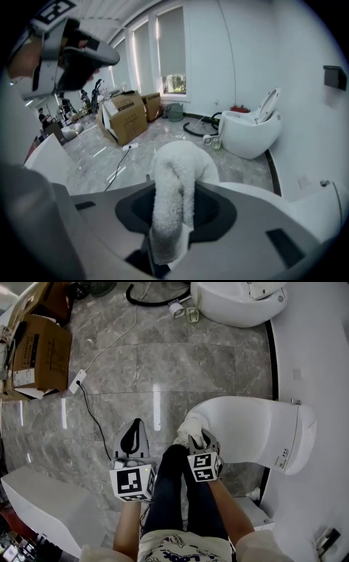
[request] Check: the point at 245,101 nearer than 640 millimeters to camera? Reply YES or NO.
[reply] NO
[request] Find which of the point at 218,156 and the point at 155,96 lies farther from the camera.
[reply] Probably the point at 155,96.
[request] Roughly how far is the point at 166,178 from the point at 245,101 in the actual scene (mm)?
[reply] About 1623 millimeters.
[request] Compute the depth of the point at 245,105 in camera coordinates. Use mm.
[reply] The camera is 1065 millimeters from the point at 245,105.
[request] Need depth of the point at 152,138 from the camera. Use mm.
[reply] Around 1208 millimeters.
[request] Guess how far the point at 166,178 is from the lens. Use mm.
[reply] Somewhere near 77 millimeters.
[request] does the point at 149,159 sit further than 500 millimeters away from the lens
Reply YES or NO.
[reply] YES
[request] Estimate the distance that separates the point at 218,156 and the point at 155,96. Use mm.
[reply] Roughly 1550 millimeters.
